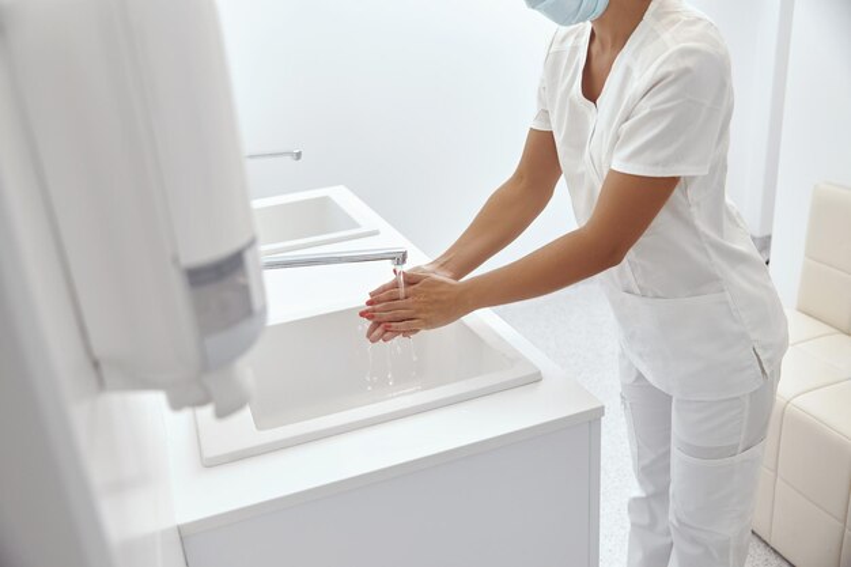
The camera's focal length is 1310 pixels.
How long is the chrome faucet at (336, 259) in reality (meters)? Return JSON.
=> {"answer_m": 0.20}
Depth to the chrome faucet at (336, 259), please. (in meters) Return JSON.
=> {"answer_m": 1.81}
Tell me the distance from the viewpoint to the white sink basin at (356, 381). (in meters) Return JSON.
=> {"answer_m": 2.06}
